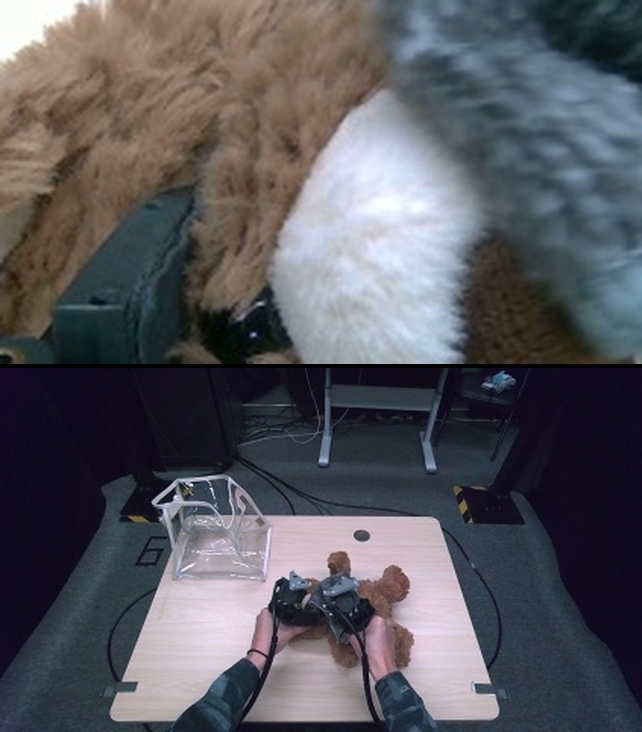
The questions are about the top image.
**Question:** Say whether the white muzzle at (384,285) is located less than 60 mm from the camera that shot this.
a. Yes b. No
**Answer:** b

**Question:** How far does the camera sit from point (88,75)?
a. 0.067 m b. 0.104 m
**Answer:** b

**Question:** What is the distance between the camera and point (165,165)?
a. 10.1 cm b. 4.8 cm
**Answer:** a

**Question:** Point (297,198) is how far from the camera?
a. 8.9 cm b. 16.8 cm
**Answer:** a

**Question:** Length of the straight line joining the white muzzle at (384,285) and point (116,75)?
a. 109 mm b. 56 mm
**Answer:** b

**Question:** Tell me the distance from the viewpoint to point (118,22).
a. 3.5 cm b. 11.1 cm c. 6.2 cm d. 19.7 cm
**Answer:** b

